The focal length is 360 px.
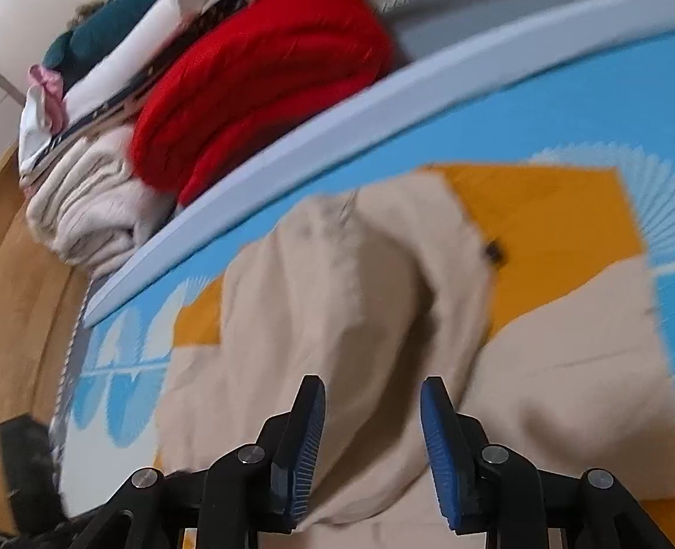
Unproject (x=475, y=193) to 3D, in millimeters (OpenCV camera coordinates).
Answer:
(133, -80, 329)

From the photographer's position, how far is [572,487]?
0.203 feet

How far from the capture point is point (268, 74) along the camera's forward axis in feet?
1.752

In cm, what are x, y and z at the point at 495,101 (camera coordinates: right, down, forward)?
(19.7, -22.6, 39.5)

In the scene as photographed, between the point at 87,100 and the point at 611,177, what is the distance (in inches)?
39.31

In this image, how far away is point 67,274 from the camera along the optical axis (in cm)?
101.7

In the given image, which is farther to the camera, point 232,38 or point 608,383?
point 232,38

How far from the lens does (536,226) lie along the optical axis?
0.908ft

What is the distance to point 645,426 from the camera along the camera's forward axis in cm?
15.2

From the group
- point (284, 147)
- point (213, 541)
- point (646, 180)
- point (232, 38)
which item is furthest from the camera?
point (284, 147)

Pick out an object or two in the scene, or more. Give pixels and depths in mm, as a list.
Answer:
- lavender strip (427, 88): 467 mm
- red knitted blanket (263, 70): 524 mm

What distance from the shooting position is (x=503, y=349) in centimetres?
24.8

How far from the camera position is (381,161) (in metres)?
0.460

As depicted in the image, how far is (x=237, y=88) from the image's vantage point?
0.551 m

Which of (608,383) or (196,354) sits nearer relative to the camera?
(608,383)

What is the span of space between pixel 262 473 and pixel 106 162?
903 millimetres

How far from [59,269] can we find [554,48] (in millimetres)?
1445

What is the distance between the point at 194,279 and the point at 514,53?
2.086 feet
